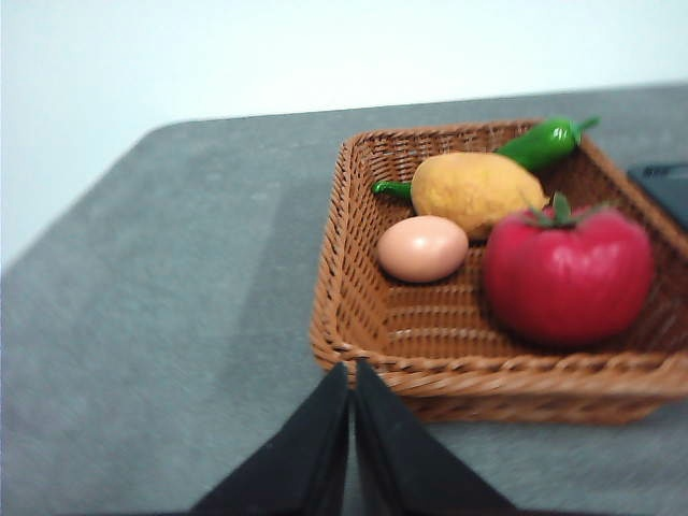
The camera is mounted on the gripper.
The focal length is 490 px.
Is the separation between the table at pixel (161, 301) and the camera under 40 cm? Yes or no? yes
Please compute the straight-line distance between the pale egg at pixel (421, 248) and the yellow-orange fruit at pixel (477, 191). 6.2 cm
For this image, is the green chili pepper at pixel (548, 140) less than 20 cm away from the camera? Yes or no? no
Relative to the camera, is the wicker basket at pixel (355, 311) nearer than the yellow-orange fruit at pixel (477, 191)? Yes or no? yes
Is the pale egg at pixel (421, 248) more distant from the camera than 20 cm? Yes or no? yes
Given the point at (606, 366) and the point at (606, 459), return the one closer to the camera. the point at (606, 366)
